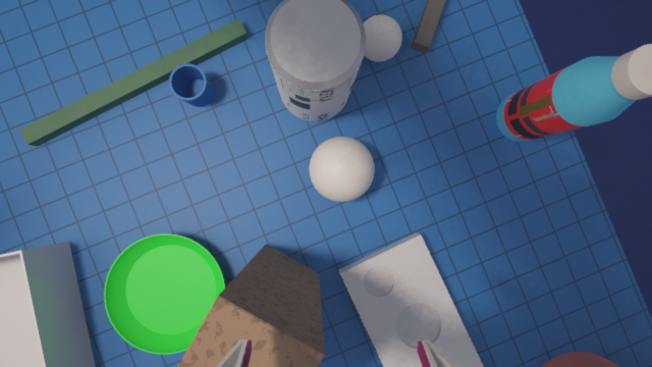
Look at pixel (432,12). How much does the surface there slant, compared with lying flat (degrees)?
1
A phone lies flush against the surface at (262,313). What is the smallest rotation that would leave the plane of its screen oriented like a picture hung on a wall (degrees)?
0
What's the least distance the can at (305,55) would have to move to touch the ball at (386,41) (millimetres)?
18
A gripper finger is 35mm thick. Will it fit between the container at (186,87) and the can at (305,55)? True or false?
true
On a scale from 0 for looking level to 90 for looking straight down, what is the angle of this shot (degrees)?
88
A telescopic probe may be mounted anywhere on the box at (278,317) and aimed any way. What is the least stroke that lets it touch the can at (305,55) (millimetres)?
120
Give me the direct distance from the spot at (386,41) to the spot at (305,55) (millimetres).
117
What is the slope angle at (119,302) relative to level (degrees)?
49
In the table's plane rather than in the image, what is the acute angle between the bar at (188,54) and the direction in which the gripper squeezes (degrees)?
29
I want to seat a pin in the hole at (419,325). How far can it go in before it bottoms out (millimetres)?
5
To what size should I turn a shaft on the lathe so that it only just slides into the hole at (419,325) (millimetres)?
41
